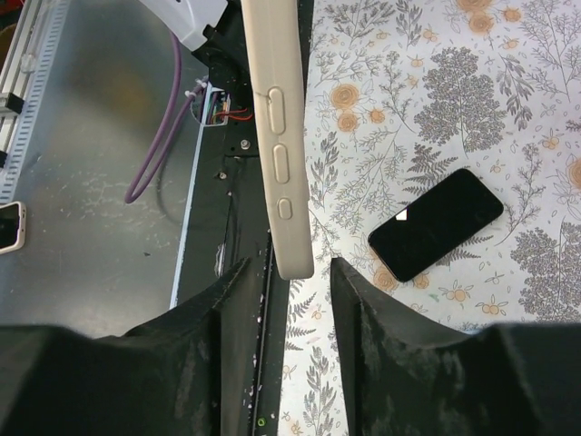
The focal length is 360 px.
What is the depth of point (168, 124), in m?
0.556
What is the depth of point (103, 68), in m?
0.623
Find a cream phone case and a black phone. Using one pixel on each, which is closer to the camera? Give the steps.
Cream phone case: pixel (270, 22), depth ≈ 7.8 cm
Black phone: pixel (458, 206), depth ≈ 41.1 cm
Compare the depths: 7.8 < 41.1
Closer to the camera: cream phone case
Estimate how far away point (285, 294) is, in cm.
44.2
